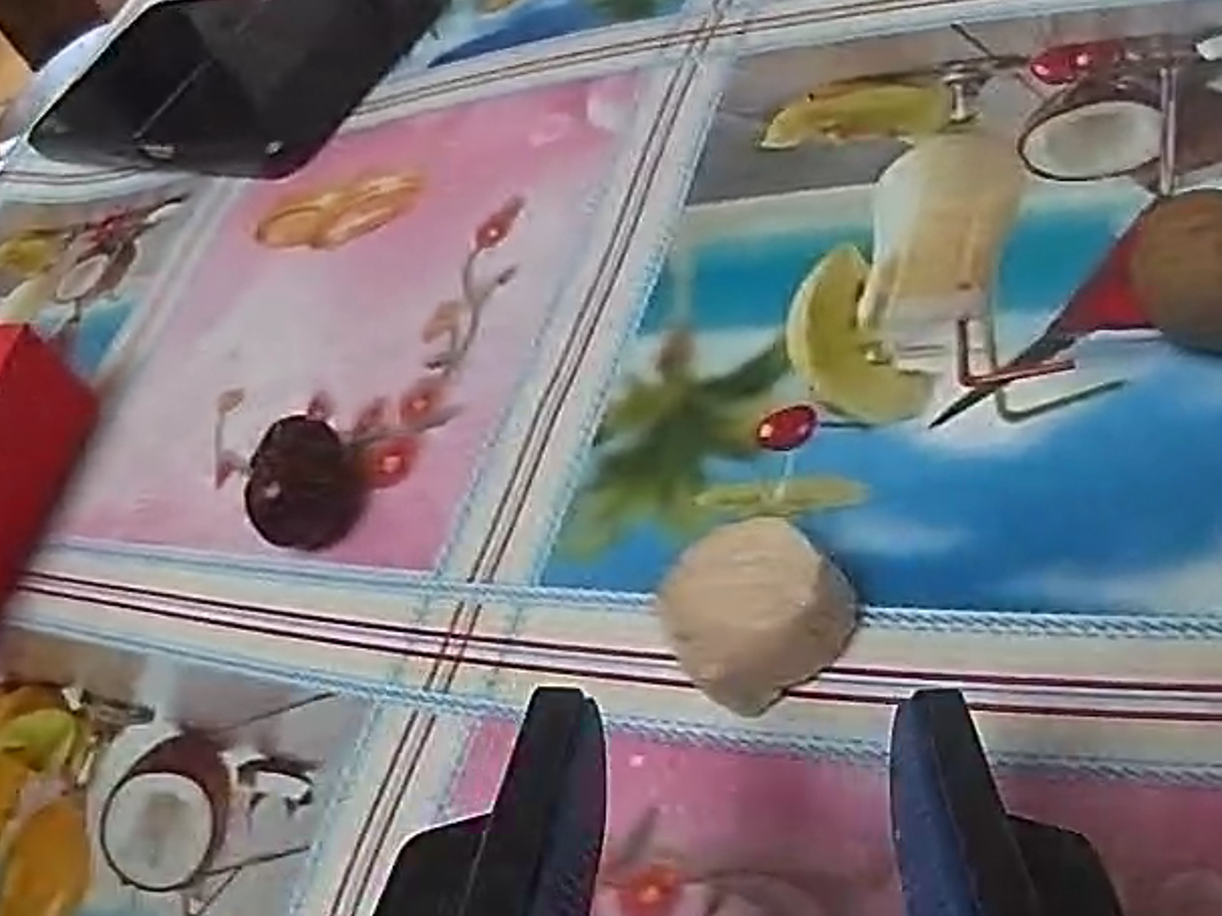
<question>Which direction in the image, down or up, should the brown round fruit at x=1204, y=264 be moved toward the dark fruit at x=304, y=476? Format: JSON</question>
<answer>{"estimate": "down"}</answer>
<question>Would a finger opening of 0.4 inches be wide enough for the pale chunk? Format: JSON</question>
<answer>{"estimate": false}</answer>
<question>Which way across the photo must the brown round fruit at x=1204, y=264 be dragged so that it reaches the pale chunk? Answer right or left. Format: JSON</question>
<answer>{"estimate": "left"}</answer>
